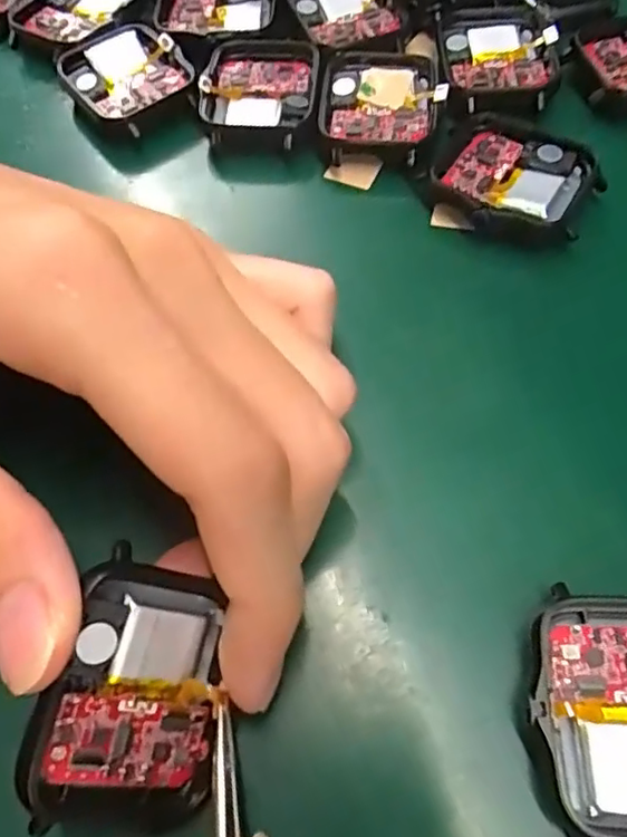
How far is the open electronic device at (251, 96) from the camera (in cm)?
21.7
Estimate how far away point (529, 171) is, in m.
0.191
